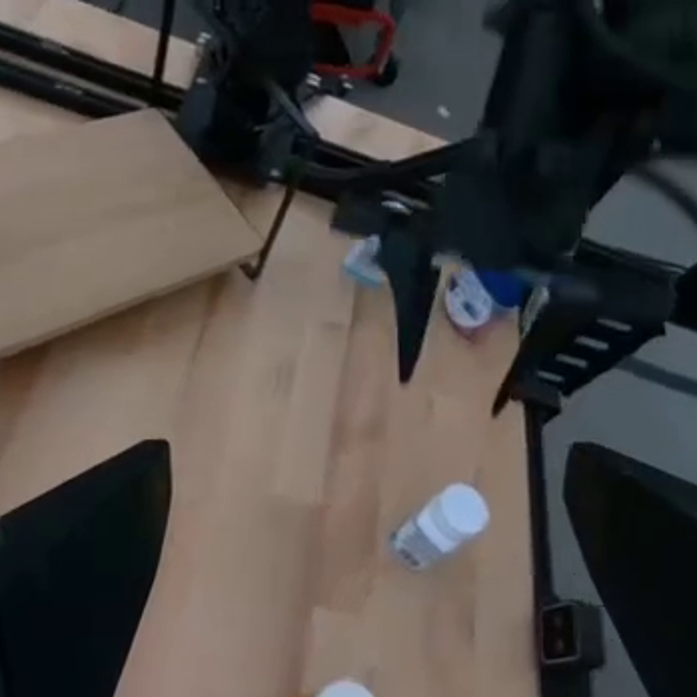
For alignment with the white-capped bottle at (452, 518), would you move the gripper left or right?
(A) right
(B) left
(A) right
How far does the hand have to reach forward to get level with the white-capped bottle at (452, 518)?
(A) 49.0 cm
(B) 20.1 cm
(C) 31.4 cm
(C) 31.4 cm
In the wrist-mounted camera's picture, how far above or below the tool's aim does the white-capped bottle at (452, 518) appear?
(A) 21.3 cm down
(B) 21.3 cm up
(A) 21.3 cm down
